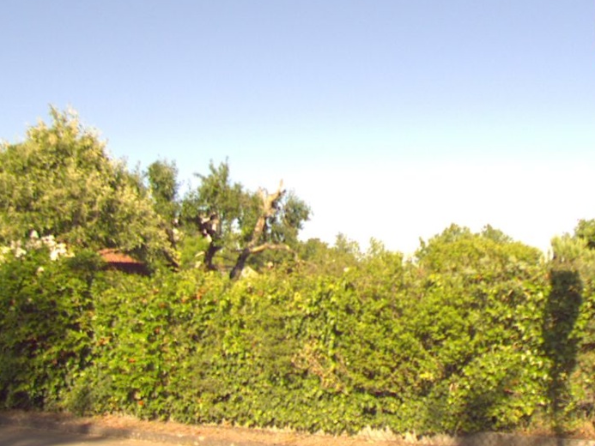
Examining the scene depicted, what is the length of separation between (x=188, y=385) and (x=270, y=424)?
3.92 feet

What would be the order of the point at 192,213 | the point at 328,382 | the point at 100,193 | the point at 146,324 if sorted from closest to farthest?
the point at 328,382 → the point at 146,324 → the point at 100,193 → the point at 192,213

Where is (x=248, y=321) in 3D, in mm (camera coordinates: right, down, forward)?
(-505, 988, 8781)

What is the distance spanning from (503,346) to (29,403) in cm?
692

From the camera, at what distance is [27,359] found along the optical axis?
10.9 meters

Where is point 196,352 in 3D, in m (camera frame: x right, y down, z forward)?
(-1.13, 1.39, 9.41)

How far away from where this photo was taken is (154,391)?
9505 mm

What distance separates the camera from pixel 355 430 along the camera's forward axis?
25.5 feet

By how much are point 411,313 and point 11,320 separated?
19.5 feet

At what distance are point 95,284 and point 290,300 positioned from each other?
3.20 metres

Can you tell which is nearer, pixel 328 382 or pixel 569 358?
pixel 569 358

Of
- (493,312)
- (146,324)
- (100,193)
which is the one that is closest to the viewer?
(493,312)

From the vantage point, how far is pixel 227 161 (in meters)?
22.3

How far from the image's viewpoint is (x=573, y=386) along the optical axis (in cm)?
646

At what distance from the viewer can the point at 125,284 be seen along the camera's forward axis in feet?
34.8

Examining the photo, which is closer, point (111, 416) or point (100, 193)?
point (111, 416)

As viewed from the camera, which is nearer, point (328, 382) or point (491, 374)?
point (491, 374)

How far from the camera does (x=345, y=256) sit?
8288 millimetres

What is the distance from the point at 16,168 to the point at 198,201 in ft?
13.5

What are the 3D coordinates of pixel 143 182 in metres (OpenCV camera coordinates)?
(-3.17, -0.79, 17.94)

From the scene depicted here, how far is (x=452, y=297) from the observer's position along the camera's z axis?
6959 mm

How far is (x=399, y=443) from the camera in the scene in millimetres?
7452

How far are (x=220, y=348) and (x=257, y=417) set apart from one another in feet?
3.01
